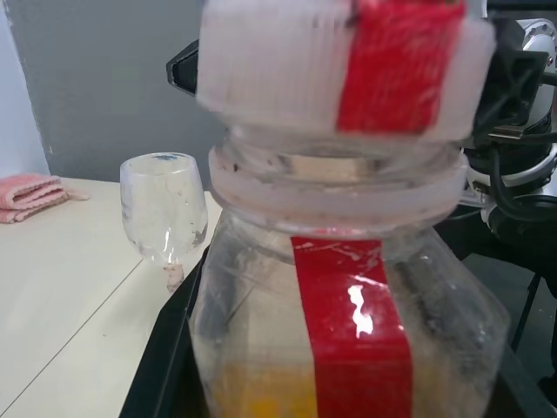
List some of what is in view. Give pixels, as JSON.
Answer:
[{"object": "wine glass", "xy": [164, 210]}]

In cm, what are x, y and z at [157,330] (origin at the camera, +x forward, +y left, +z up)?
(6.6, 2.4, -2.3)

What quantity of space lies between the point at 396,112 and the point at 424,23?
0.017m

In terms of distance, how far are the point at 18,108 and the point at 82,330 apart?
24.13 inches

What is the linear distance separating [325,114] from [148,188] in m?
0.215

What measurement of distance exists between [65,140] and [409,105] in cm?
88.2

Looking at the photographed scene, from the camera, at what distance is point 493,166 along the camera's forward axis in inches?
9.40

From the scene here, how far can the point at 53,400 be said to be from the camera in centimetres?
26.8

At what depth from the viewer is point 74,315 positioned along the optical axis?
0.353 m

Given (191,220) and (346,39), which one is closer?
(346,39)

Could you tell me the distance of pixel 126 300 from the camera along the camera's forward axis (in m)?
0.377

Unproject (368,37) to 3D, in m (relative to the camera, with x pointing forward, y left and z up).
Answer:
(0.065, -0.017, 0.033)

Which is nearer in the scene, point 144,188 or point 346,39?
point 346,39

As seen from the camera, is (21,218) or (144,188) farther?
(21,218)

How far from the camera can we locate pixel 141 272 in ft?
1.398

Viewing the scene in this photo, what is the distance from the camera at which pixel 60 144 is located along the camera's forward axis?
0.775m

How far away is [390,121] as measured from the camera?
70 millimetres

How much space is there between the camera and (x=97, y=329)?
13.25 inches
